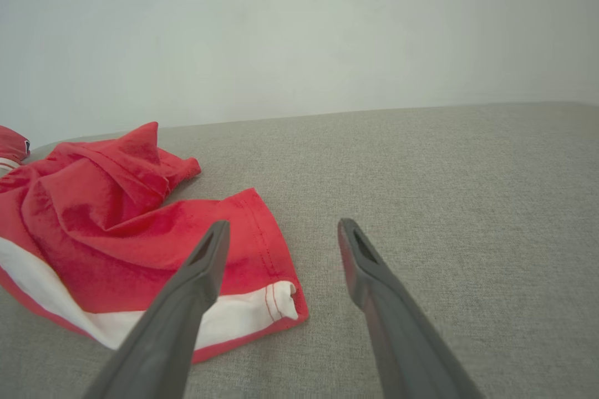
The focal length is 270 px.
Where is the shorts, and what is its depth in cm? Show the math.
Position in the image: (105, 233)
Edges: (14, 297), (263, 201)
Apparent span = √((263 - 14)² + (297 - 201)²) = 267 px
Real span ≈ 18.5 cm
Depth = focal length · real span / apparent span = 270 · 18.5 / 267 = 18.7 cm
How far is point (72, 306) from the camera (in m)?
0.16
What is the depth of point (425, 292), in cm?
16.8
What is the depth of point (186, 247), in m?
0.19
